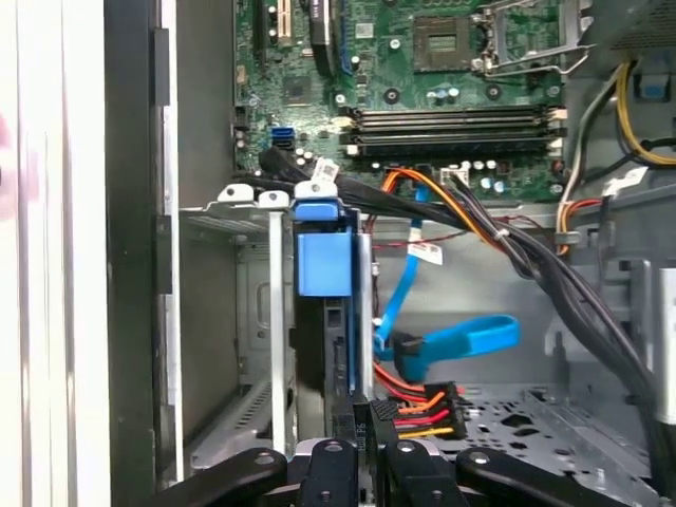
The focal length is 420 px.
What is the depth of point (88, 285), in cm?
34.7
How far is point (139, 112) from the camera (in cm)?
16.2
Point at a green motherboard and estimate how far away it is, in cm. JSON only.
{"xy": [395, 73], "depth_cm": 31.3}
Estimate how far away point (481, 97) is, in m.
0.31
